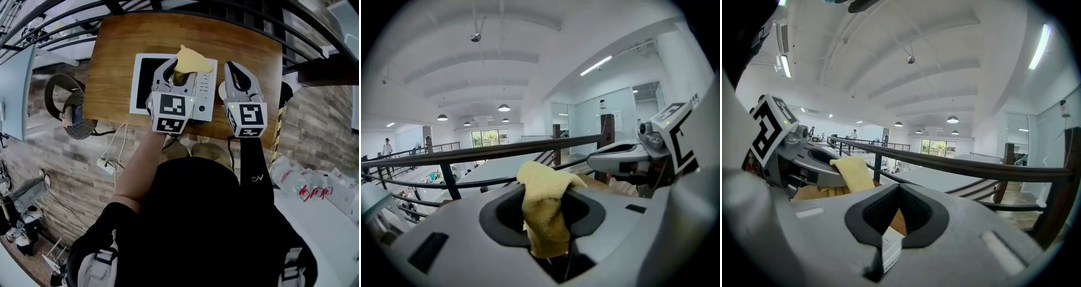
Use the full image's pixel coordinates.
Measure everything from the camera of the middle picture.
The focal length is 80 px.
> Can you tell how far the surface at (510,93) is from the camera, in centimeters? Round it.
It's roughly 409 centimeters from the lens.
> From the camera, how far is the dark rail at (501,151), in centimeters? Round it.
It's 47 centimeters away.
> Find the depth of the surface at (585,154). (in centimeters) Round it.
Depth: 339 centimeters.
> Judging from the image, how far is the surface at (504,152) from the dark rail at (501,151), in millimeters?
Estimated: 15 millimeters.
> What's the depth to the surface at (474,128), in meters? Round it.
Around 4.24 meters.
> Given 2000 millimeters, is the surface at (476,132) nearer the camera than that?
no
